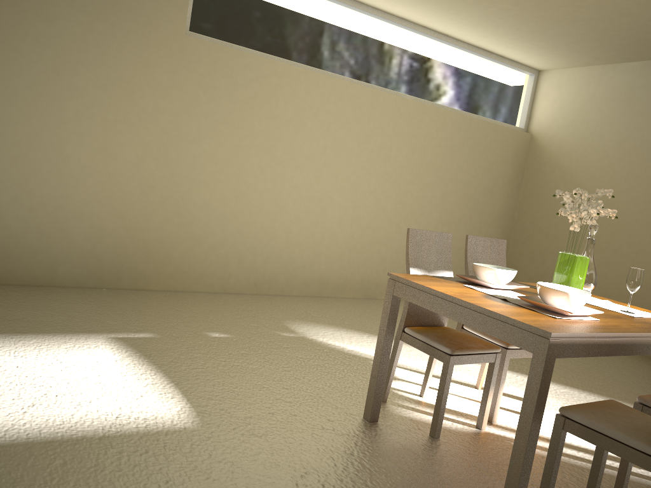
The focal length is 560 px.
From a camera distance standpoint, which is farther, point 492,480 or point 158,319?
point 158,319

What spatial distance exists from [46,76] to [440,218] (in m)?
4.23

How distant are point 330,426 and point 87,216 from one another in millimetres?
2867

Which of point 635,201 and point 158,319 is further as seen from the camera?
point 635,201

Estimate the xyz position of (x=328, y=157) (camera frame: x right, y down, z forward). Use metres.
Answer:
(0.03, -0.87, 5.62)

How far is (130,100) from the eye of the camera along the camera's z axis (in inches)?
180

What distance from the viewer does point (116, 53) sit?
14.6ft

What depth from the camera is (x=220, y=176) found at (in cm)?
509

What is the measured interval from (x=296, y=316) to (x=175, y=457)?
267cm

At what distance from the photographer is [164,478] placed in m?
2.12

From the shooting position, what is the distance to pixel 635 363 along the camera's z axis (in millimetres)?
5287

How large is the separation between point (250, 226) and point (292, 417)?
2.75 m

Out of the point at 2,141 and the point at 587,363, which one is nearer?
the point at 2,141

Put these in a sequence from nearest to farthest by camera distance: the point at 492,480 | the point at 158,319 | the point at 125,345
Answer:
the point at 492,480 < the point at 125,345 < the point at 158,319

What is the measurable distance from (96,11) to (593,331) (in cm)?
413

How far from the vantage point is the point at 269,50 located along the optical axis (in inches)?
206

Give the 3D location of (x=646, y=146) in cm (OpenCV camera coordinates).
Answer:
(333, -101, 584)

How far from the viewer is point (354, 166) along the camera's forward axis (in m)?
5.80

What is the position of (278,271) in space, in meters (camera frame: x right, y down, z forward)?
(-0.47, 0.27, 5.57)

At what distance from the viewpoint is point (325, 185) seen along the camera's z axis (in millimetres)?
5665

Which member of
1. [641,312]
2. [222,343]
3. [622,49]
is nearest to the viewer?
[641,312]

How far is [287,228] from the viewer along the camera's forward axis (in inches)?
218

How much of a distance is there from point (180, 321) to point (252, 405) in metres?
1.47
